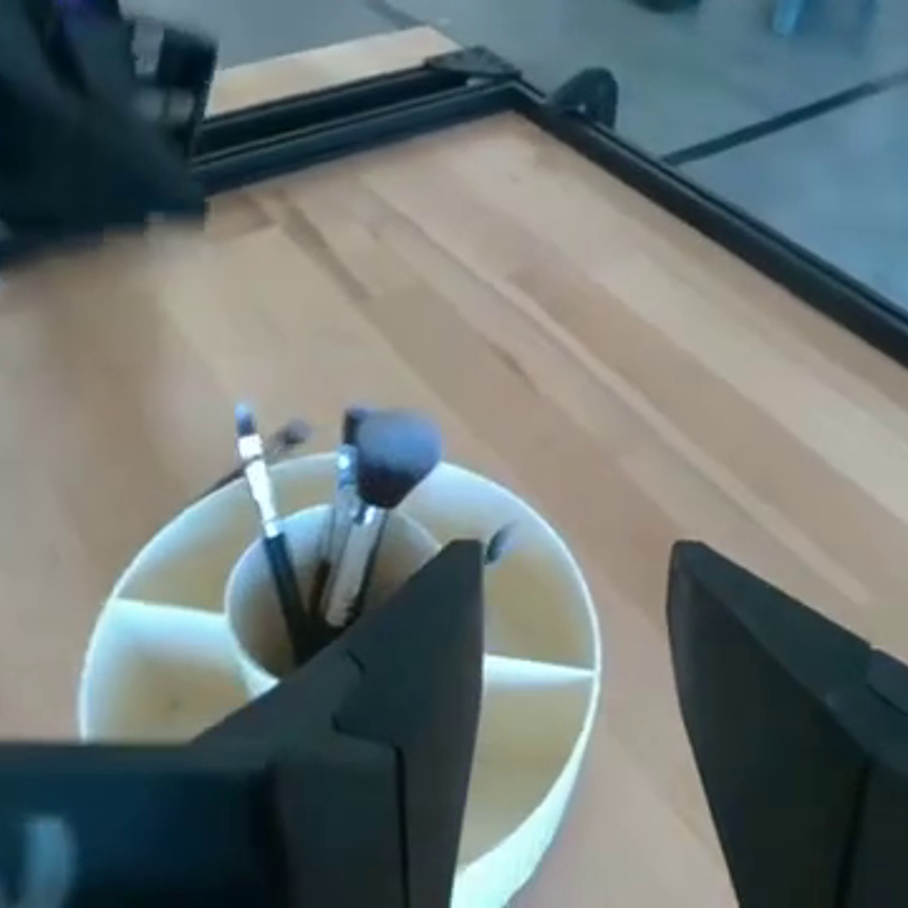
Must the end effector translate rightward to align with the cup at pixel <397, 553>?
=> no
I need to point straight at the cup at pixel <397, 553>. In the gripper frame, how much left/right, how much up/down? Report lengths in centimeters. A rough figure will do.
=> left: 4 cm; down: 6 cm
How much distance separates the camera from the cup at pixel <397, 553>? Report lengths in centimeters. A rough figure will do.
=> about 24 cm
